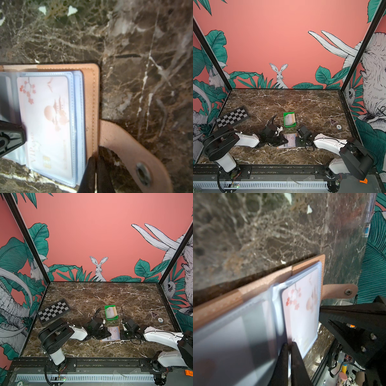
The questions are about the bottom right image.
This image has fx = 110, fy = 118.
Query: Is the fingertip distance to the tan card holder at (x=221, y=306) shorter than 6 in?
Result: yep
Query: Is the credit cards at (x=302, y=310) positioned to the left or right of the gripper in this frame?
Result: right
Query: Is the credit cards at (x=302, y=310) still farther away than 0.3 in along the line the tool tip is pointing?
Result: yep
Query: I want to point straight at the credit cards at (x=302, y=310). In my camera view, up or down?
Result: up
